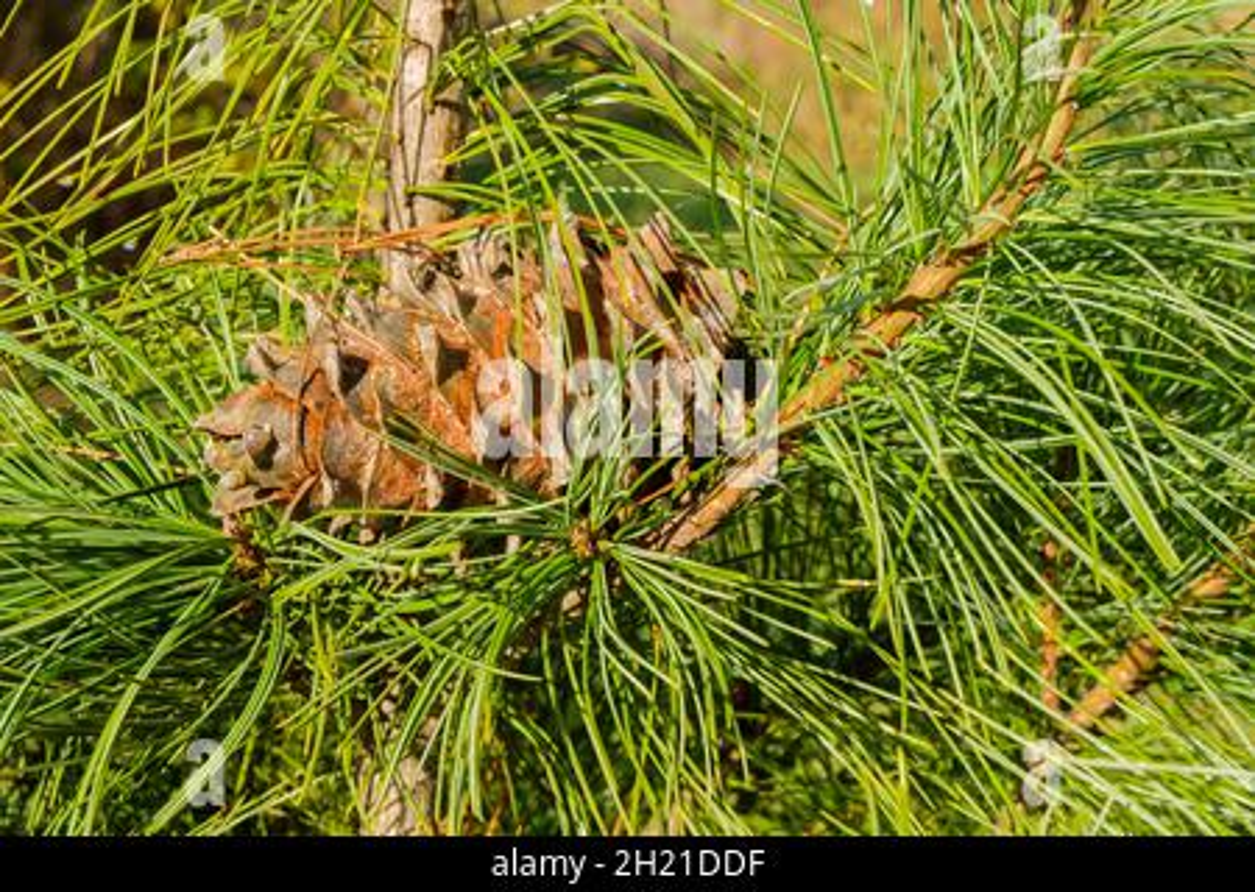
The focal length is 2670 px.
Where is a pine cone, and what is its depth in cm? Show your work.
Position in the image: (447, 366)
Edges: (213, 466), (715, 271)
Apparent size = sqrt((715 - 213)^2 + (466 - 271)^2) = 539 px
Actual size ≈ 12.5 cm
Distance = focal length * actual size / apparent size = 2670 * 12.5 / 539 = 61.9 cm
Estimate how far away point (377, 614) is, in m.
0.655
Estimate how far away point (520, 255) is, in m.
0.667
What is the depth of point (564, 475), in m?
0.624
